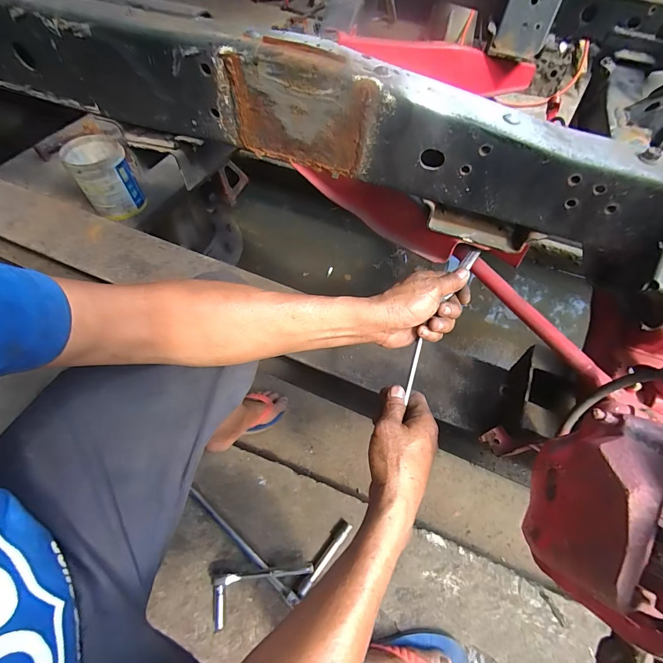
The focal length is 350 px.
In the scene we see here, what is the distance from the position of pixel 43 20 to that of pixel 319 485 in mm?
785

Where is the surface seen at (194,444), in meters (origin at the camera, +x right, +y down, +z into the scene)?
(-0.161, 0.134, 0.414)

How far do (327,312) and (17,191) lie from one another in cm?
83.2

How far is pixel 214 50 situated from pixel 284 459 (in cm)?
76.0

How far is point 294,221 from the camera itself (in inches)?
50.88

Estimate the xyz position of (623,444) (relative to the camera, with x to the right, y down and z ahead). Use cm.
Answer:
(20.6, 8.0, 23.4)

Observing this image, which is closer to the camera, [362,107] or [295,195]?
[362,107]

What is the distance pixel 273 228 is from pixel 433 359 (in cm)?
93.0

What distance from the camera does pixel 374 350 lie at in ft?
1.90

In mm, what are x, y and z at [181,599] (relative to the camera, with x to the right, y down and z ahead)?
(-275, 495, 642)

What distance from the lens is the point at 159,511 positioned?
1.306 feet

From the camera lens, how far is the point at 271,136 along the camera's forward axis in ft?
1.26

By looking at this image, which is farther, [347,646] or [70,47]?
[70,47]

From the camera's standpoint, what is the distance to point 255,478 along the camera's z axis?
0.74 m

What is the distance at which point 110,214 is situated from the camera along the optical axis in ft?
2.50

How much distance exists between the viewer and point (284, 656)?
0.779 feet

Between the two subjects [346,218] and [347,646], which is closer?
[347,646]

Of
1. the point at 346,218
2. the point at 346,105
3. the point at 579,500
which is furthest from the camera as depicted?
the point at 346,218

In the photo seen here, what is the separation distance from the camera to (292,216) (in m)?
1.29

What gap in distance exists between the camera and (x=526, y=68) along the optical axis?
807 millimetres

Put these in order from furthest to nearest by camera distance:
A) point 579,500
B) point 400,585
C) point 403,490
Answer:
point 400,585 > point 403,490 > point 579,500

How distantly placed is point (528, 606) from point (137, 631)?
66.7cm

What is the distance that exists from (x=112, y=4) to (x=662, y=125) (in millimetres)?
863
